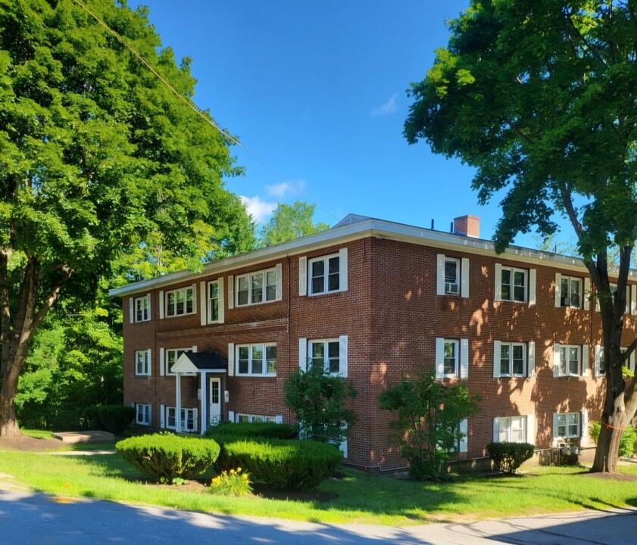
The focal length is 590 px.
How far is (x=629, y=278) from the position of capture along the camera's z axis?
24.3 metres

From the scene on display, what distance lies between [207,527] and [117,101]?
13792mm

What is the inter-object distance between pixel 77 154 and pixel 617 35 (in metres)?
14.9

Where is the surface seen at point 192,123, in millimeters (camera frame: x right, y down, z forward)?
(-4512, -5335, 21062)

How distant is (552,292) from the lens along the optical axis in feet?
71.2

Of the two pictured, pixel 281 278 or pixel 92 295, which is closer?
pixel 281 278

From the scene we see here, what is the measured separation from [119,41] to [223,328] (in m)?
10.5

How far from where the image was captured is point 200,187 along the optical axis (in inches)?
808

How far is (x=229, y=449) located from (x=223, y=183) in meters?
15.1

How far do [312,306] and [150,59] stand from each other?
403 inches

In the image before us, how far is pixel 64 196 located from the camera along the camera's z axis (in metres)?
16.6

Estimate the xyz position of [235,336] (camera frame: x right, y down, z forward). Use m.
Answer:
(-3.03, 2.35, 21.70)

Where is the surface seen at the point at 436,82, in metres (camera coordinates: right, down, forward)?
(3.50, -5.65, 17.50)

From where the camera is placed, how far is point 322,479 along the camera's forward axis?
12391mm

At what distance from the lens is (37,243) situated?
17.2m

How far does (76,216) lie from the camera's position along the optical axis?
54.1ft

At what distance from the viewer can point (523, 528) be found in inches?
436

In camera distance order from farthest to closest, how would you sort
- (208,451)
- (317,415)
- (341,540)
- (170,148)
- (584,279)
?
(584,279) > (170,148) > (317,415) > (208,451) > (341,540)

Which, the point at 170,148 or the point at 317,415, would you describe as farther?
the point at 170,148

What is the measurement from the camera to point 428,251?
1781cm

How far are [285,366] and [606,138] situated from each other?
37.1ft

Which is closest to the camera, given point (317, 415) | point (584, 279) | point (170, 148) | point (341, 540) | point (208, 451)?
point (341, 540)
